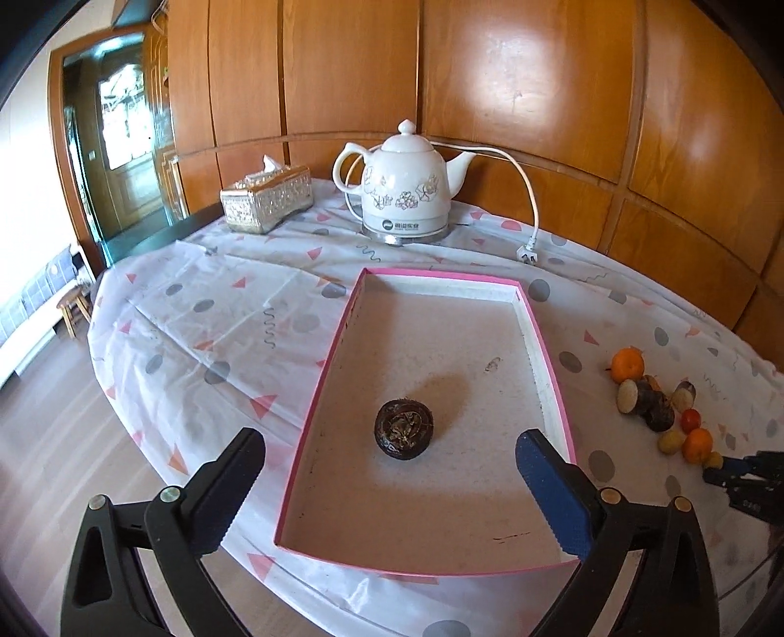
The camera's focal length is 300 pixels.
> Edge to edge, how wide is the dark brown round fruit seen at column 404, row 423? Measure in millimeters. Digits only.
41
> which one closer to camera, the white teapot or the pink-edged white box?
pink-edged white box
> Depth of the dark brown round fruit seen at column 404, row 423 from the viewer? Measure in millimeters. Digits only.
202
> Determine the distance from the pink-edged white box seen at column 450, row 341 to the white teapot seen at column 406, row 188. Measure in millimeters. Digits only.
251
